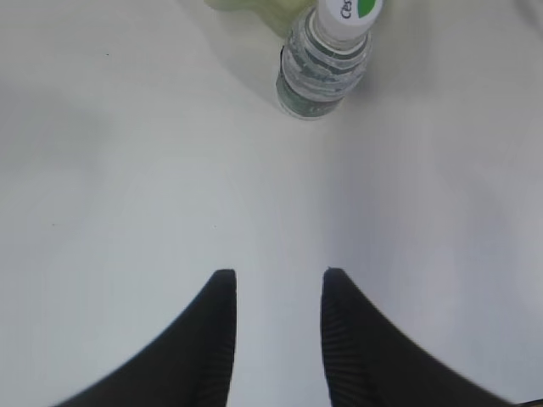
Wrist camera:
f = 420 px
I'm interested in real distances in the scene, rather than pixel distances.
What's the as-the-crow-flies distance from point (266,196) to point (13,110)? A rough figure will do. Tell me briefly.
About 24 centimeters apart.
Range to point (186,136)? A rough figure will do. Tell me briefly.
39 centimeters, roughly.
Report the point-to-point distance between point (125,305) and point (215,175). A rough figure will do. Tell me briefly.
Close to 14 centimeters.
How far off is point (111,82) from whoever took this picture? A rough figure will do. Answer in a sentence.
That's 39 centimeters.
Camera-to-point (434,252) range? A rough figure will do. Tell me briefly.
39 centimeters or so.
